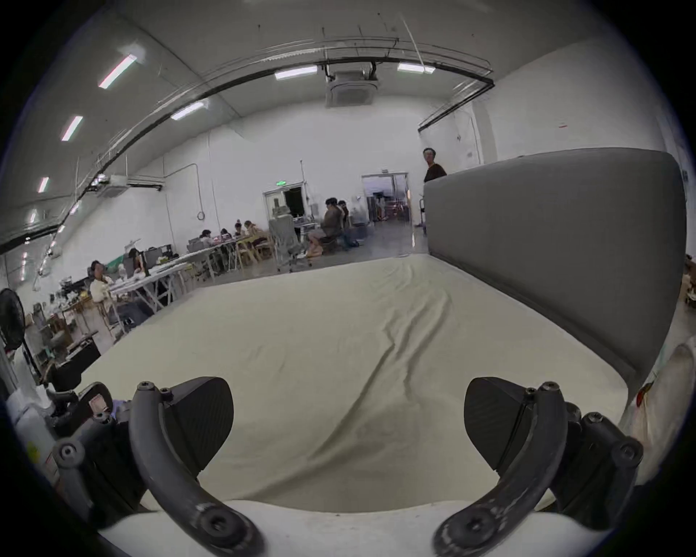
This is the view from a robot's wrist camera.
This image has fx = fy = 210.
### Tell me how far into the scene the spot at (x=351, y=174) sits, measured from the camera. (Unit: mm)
~6472 mm.

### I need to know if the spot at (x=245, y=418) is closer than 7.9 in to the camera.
Nope.

